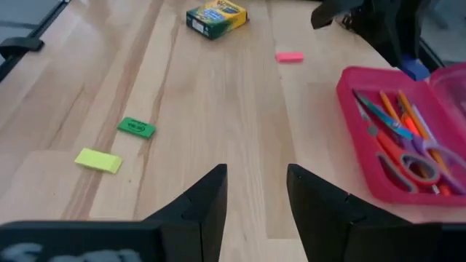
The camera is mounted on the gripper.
> Seen from the wrist camera, if the arm fetches the green eraser near (x=132, y=126) and brings it back to the gripper's starting point, is the trip back a move to the left?
no
> Taking x to grow rightward, would the offset dx = x_object - x_centre for the yellow eraser near (x=105, y=162) be negative or positive?
negative
> Should an alarm that triggers when the green eraser near (x=132, y=126) is left of the gripper in the camera view stay silent?
no
